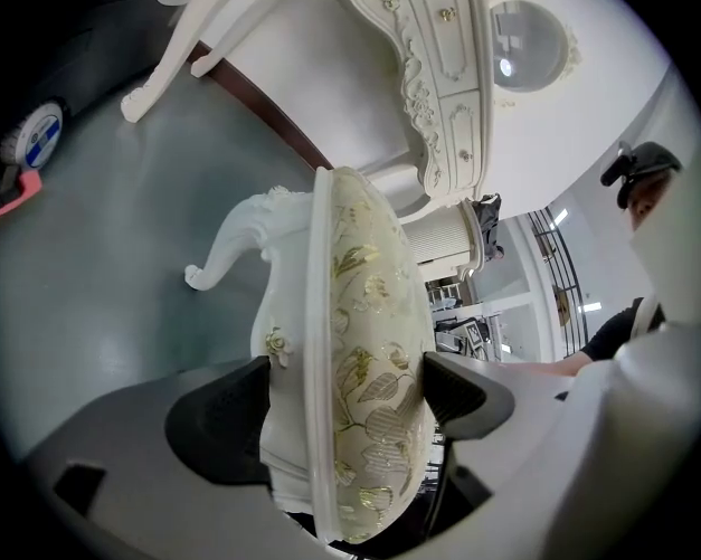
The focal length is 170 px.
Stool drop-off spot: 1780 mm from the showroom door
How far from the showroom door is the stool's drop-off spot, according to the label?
The label puts the drop-off spot 1780 mm from the showroom door.

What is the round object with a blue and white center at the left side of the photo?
A wheel

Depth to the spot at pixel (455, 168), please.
About 448 mm from the camera.

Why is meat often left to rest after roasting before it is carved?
Resting helps the meat hold on to its juices so that less runs out when it is cut.

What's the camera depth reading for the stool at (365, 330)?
Estimated at 72 mm.

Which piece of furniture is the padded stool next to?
The stool is next to a white, ornately carved dressing table with drawers.

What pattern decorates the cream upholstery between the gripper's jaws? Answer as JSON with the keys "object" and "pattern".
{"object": "cream upholstery", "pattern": "leaves and flowers"}

